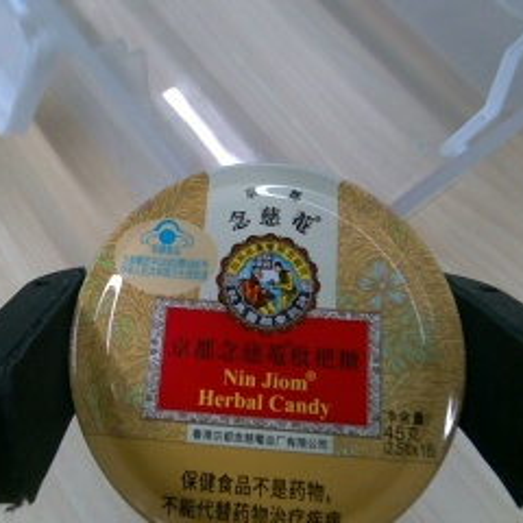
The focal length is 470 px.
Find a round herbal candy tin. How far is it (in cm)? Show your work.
Position in the image: (269, 365)
Opposite edges: (75, 344), (463, 344)
Apparent span = 463 - 75 = 388 px
True span ≈ 6.4 cm
Distance = focal length · true span / apparent span = 470 · 6.4 / 388 = 7.8 cm
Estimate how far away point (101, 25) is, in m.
0.283
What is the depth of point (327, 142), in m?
0.266
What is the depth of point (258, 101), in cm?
27.2
